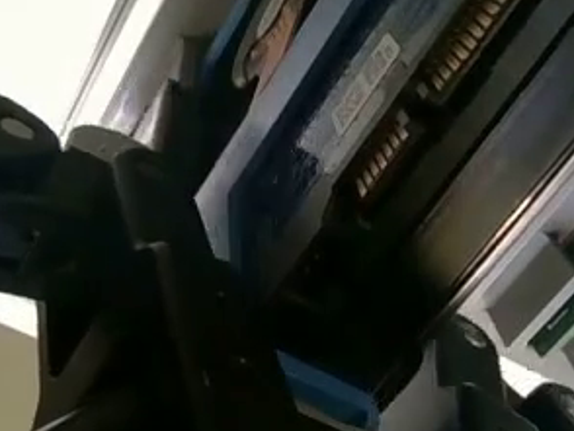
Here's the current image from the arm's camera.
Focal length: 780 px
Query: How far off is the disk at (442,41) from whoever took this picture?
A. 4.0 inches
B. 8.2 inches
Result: A. 4.0 inches
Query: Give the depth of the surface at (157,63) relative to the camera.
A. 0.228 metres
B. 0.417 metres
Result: A. 0.228 metres
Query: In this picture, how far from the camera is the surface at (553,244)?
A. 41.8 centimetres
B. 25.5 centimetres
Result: B. 25.5 centimetres
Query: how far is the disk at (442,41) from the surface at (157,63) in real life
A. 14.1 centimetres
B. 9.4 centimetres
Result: A. 14.1 centimetres
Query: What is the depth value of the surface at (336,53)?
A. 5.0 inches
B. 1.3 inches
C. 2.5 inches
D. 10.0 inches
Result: A. 5.0 inches
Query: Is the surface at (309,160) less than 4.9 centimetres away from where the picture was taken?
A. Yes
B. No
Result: B. No
